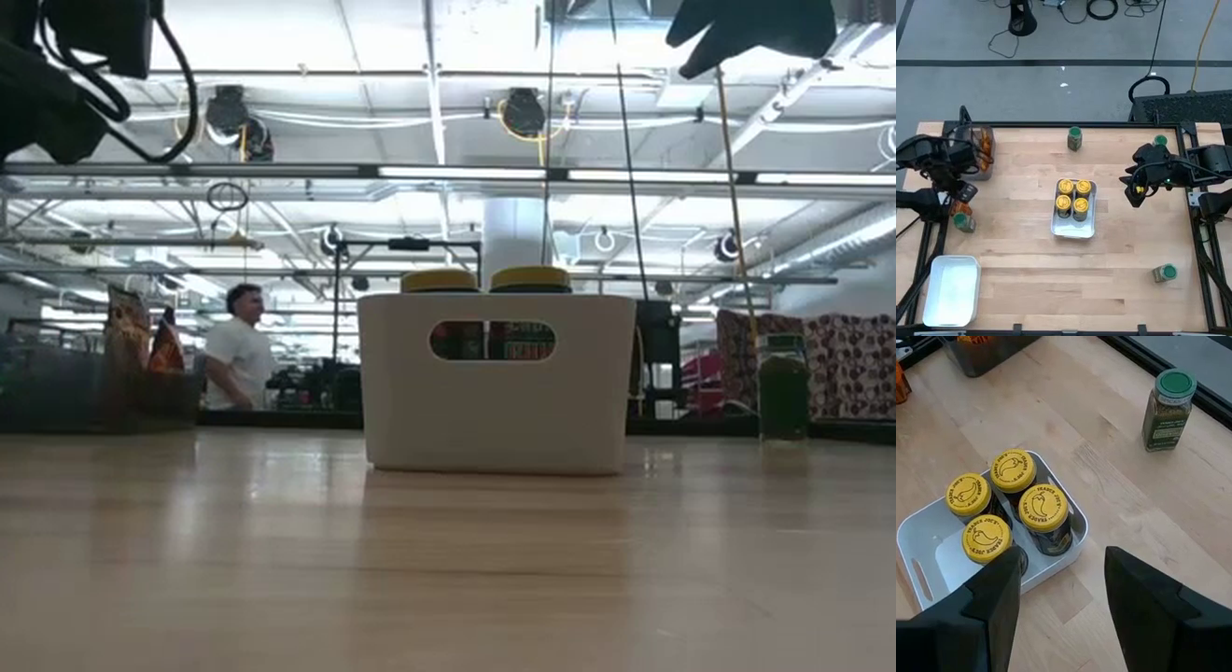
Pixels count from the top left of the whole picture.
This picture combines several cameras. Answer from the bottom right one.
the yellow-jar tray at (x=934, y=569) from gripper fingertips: 0.326 metres.
